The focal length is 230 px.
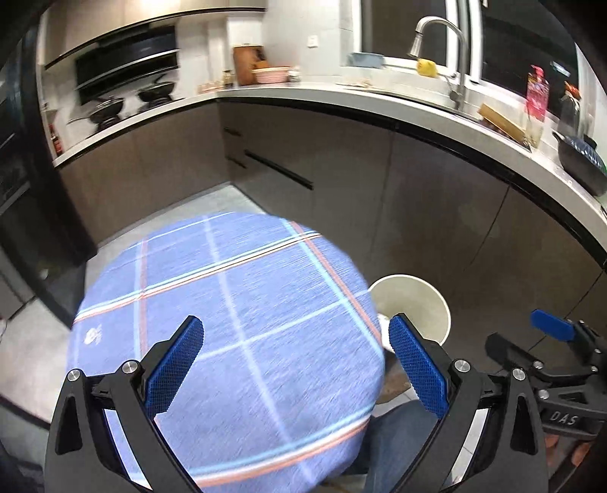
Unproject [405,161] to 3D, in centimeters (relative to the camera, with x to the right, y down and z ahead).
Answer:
(29.1, -25.1, 54.6)

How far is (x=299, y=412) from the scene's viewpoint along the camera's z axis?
22.2cm

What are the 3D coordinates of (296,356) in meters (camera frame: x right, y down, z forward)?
(-0.002, 0.130, 0.276)

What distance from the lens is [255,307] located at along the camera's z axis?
0.333m

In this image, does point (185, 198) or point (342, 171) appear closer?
point (342, 171)

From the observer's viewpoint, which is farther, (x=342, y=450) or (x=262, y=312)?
(x=262, y=312)

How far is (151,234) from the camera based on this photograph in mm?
472

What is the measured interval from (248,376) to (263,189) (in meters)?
1.238

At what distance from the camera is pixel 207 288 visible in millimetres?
361

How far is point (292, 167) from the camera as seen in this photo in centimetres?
100.6

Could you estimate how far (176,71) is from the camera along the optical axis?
1.326 m

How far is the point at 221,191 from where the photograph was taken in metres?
1.760

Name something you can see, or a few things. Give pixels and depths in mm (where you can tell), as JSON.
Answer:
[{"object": "cloth", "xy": [228, 333], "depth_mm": 302}, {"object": "window", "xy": [503, 41]}]

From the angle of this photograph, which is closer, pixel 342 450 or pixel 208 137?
pixel 342 450

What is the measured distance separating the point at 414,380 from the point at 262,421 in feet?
0.694

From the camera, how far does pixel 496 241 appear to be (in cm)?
41.2

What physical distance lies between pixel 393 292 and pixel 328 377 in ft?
1.080

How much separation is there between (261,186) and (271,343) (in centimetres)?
121.6
